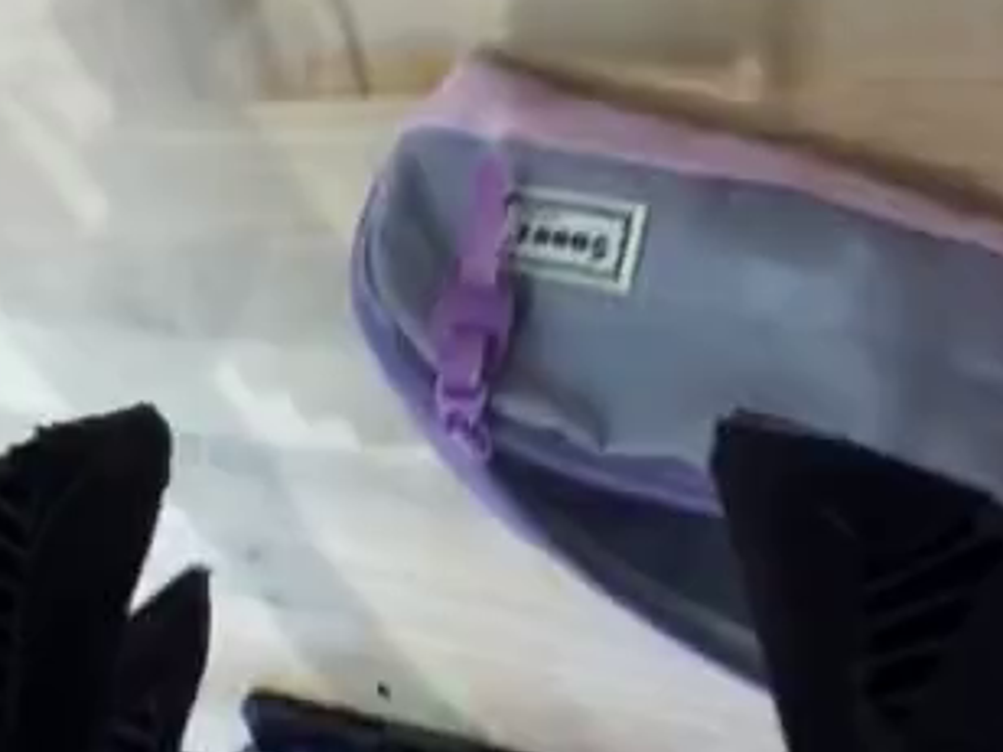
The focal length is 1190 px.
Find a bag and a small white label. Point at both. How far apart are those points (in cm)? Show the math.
Bag: at (636, 275), depth ≈ 27.0 cm
Small white label: at (571, 229), depth ≈ 27.9 cm
Difference across the image ≈ 1.8 cm
Depth difference = 27.9 - 27.0 = 0.9 cm
Total distance = √(difference across the image² + depth difference²) = √(1.8² + 0.9²) = 2.0 cm
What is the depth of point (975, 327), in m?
0.246
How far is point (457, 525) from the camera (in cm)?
44.2
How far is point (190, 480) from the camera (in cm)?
50.0
